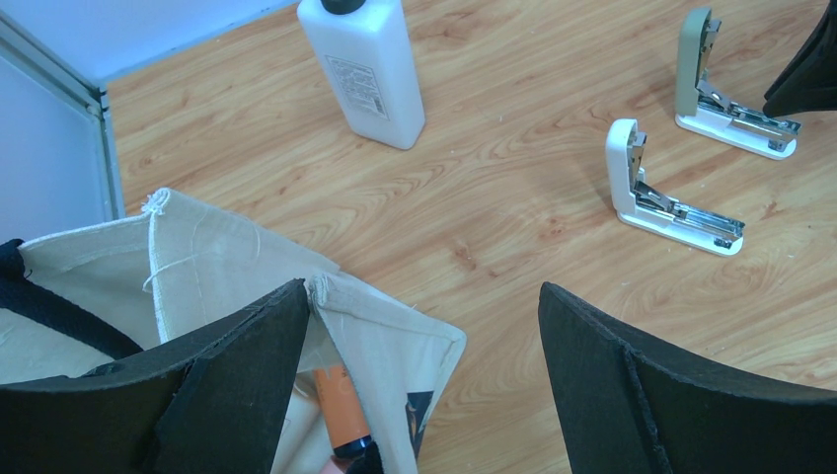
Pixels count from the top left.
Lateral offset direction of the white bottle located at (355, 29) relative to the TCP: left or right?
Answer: left
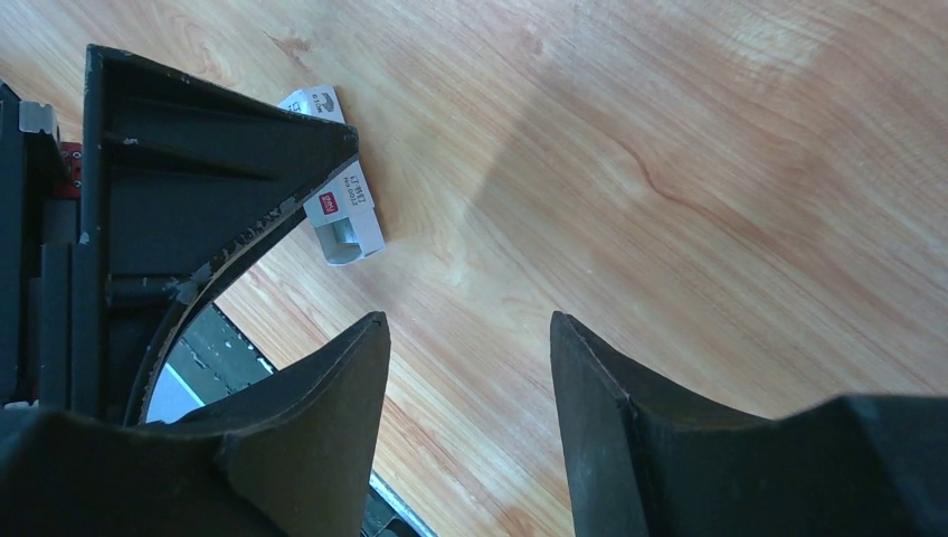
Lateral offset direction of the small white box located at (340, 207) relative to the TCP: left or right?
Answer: left
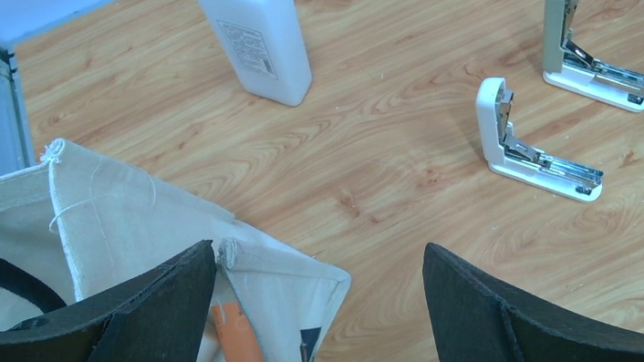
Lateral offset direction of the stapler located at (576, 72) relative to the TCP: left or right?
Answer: right
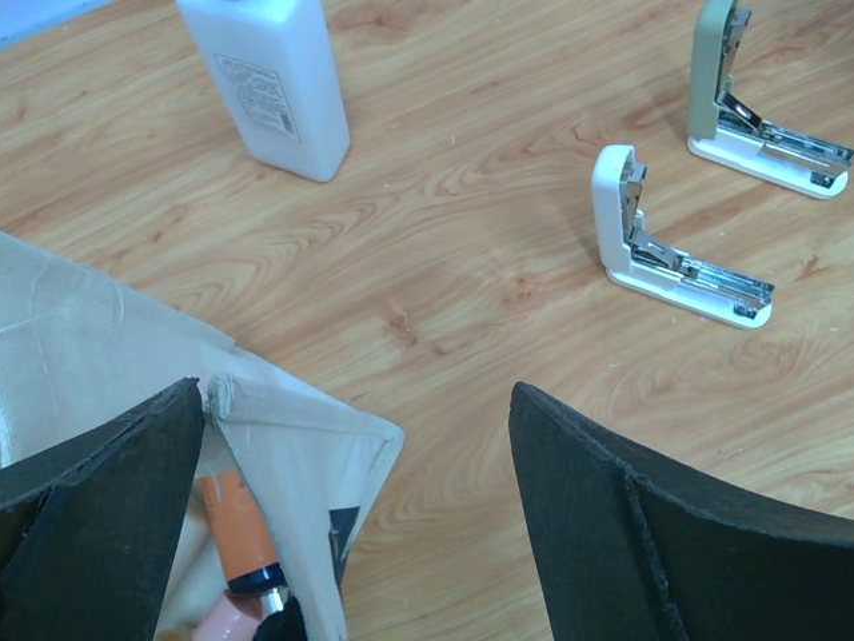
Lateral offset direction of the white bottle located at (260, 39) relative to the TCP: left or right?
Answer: left
